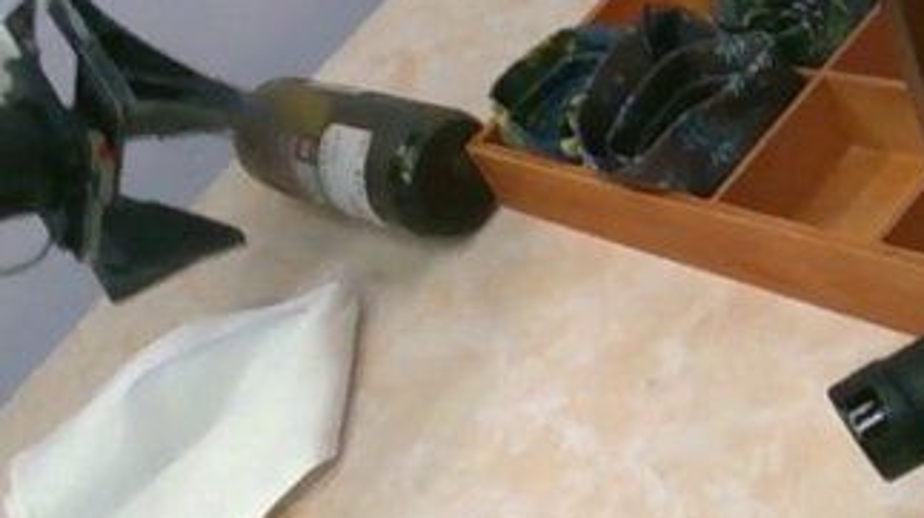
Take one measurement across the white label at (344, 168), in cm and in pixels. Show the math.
True span ~ 5.3 cm
Edges: (337, 123), (352, 217)
Span in the image = sqrt((352 - 337)**2 + (217 - 123)**2) = 95 px
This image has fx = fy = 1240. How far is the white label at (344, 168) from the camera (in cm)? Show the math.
Distance from the camera = focal length * true span / span in the image = 1240 * 5.3 / 95 = 69.2 cm
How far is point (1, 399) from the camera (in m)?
0.93
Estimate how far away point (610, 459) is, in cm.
54.9
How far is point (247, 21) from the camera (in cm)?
93.6
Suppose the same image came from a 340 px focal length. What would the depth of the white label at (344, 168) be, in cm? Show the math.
Distance from the camera = focal length * true span / span in the image = 340 * 5.3 / 95 = 19.0 cm
